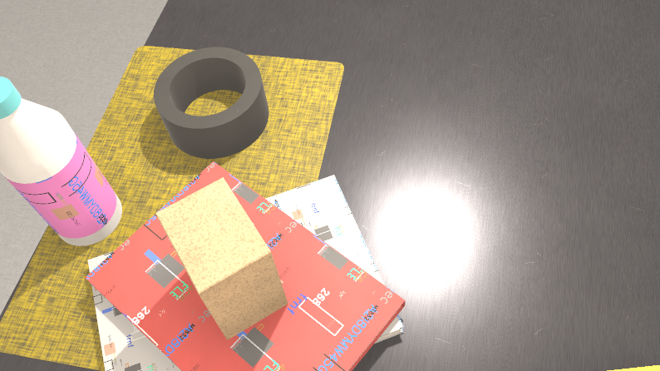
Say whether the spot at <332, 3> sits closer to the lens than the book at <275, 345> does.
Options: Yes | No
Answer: No
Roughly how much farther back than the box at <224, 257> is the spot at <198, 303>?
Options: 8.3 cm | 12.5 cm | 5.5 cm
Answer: 8.3 cm
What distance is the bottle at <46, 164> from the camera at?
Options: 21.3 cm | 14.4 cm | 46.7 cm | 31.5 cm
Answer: 46.7 cm
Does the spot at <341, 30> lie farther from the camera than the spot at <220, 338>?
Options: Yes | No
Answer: Yes
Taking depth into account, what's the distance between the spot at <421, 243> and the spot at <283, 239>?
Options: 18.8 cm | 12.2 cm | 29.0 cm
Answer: 12.2 cm
